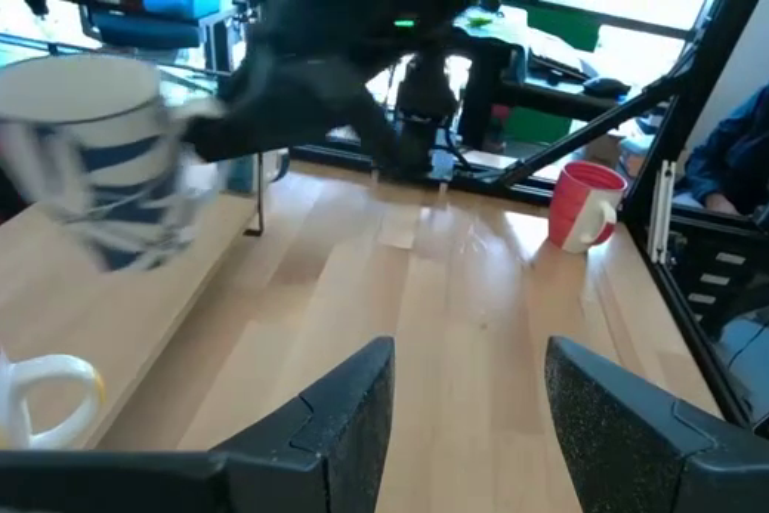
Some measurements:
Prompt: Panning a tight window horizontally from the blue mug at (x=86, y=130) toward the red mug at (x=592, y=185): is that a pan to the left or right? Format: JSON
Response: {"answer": "right"}

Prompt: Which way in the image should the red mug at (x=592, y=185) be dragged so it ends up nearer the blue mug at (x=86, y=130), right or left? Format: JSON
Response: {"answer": "left"}

